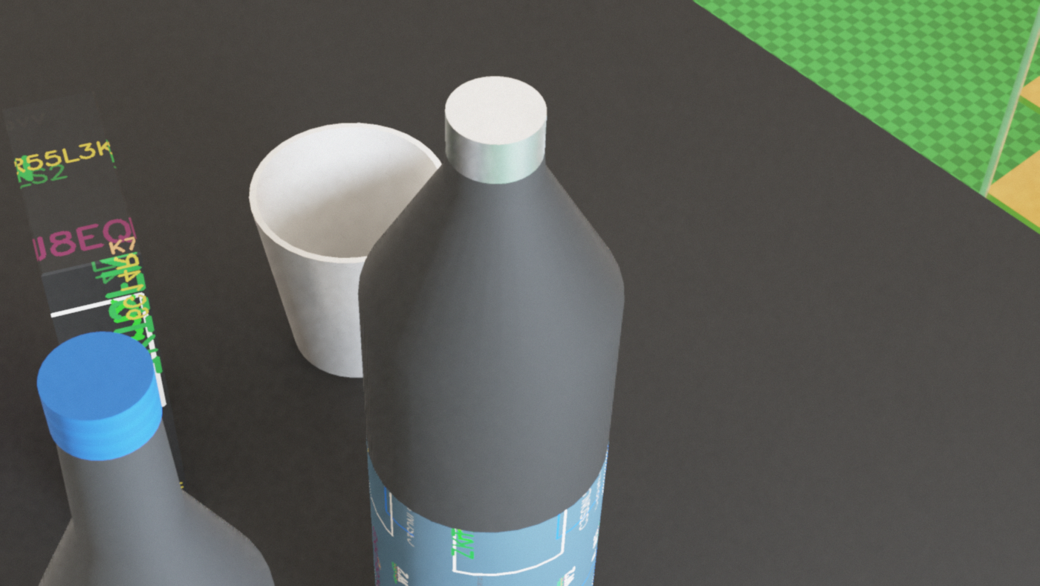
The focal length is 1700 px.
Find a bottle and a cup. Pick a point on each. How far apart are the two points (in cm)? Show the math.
Bottle: at (489, 362), depth: about 52.9 cm
Cup: at (332, 217), depth: about 84.3 cm
Difference in the image plane: about 10.2 cm
Depth difference = 84.3 - 52.9 = 31.4 cm
Distance = sqrt(difference in the image plane^2 + depth difference^2) = sqrt(10.2^2 + 31.4^2) = 33.0 cm
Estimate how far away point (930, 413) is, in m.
0.830
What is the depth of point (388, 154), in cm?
81.9
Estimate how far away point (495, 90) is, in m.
0.510
